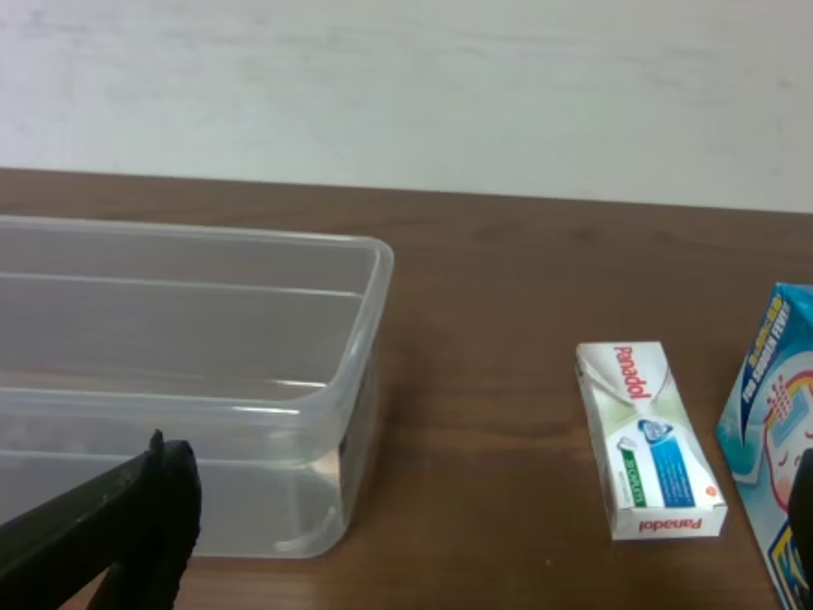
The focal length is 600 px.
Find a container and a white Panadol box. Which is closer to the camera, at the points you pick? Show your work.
Container: pixel (102, 331), depth: about 33.8 cm
White Panadol box: pixel (666, 501), depth: about 27.0 cm
Compare the depths: 27.0 < 33.8
Answer: white Panadol box
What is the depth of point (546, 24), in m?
0.534
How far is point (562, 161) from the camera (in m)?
0.600
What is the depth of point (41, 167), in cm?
61.0
